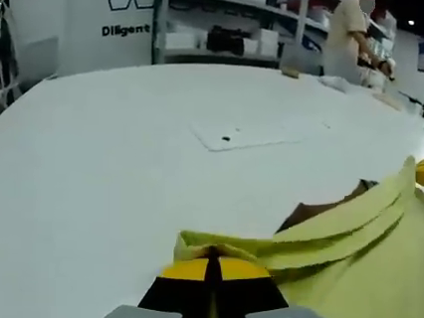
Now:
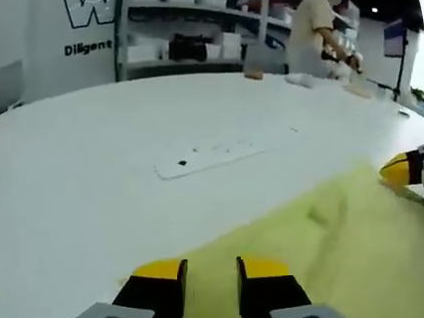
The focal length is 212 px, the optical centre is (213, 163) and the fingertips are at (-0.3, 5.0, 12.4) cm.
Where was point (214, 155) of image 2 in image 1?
[255, 136]
